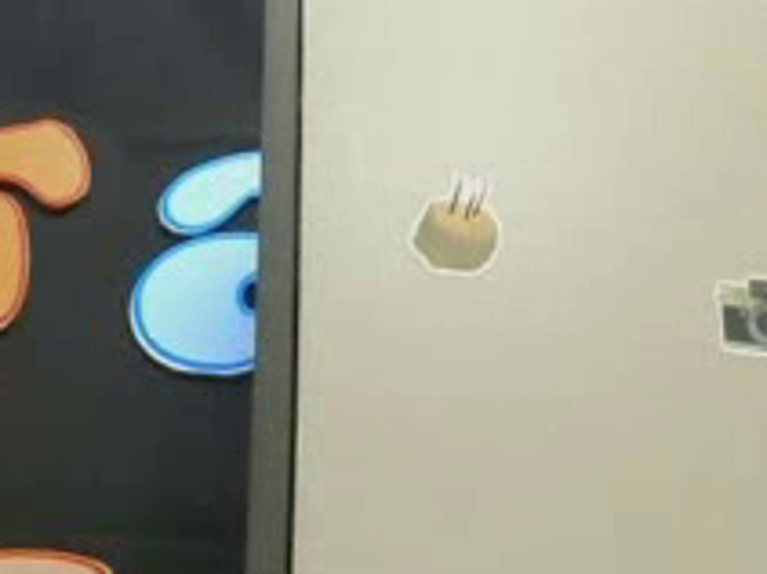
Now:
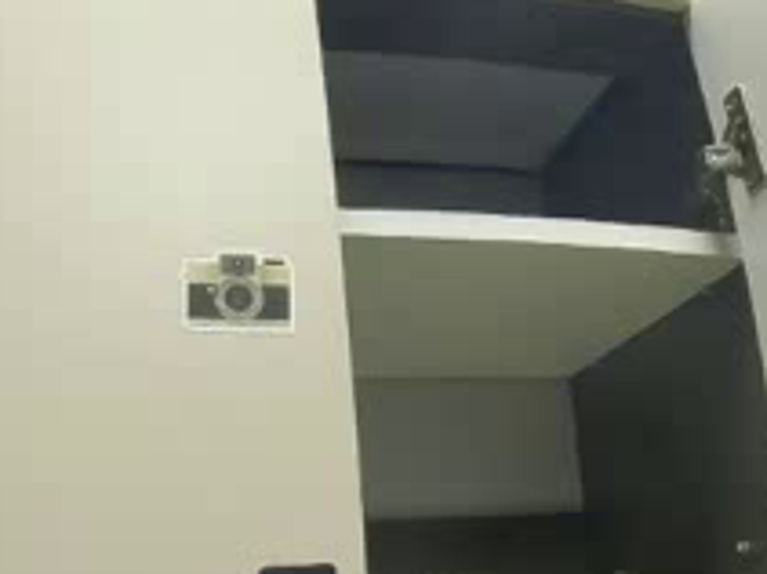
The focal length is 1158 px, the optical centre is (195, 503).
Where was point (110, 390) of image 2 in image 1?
[643, 408]
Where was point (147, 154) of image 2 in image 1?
[662, 171]
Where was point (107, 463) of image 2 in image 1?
[636, 480]
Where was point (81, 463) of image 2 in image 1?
[611, 479]
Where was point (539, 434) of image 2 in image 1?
out of view
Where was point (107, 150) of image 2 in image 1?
[623, 161]
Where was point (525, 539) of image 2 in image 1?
out of view
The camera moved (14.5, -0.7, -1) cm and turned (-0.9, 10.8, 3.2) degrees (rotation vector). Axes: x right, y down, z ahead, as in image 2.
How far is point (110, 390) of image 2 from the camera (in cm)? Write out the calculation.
Same point in image 1: (643, 408)
Lens distortion: too large to triangulate
Estimated depth ≈ 55.0 cm
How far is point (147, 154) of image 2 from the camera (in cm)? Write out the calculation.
Same point in image 1: (662, 171)
Lens distortion: too large to triangulate
Estimated depth ≈ 56.7 cm
